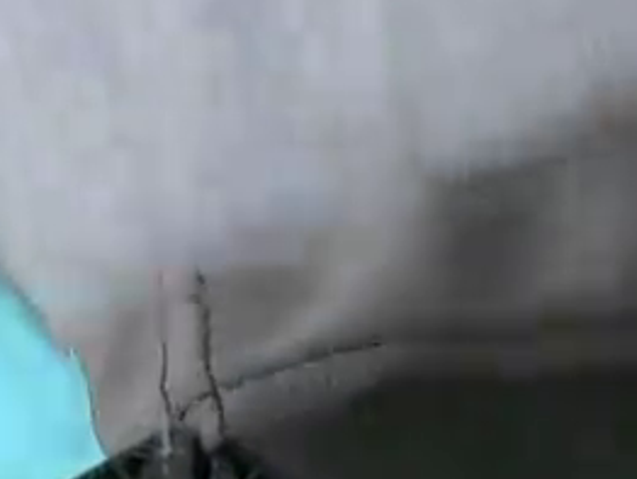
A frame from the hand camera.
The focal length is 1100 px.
What's the range from the camera to the spot at pixel column 419, row 438 (cm)? Return JSON.

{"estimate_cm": 23.4}

Find the distance between the spot at pixel column 336, row 312 and the camera. Report lengths in cm. Return JSON.

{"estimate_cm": 23.5}

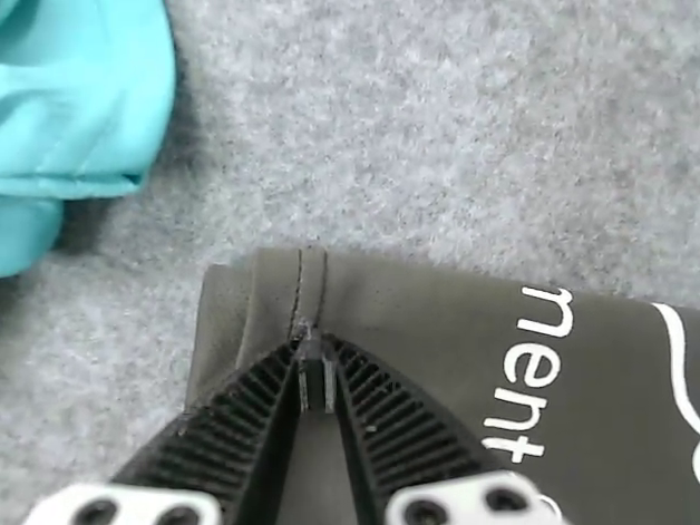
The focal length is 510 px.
What's the range from the camera to the spot at pixel column 637, row 448 (cm)? Return JSON.

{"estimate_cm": 13.1}

Find the distance between the spot at pixel column 456, row 96 and the camera. Report lengths in cm. Return JSON.

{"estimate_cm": 13.5}

